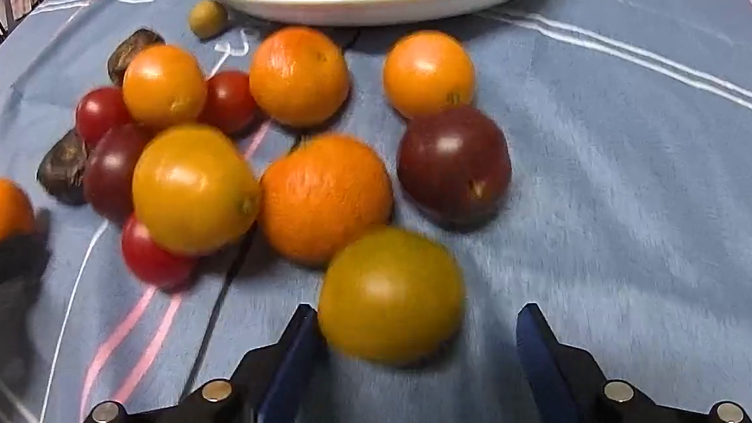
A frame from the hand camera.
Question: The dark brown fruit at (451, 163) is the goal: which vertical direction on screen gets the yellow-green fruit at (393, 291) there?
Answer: up

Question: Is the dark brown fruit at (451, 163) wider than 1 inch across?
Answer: yes

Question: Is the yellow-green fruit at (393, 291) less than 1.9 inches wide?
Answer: yes

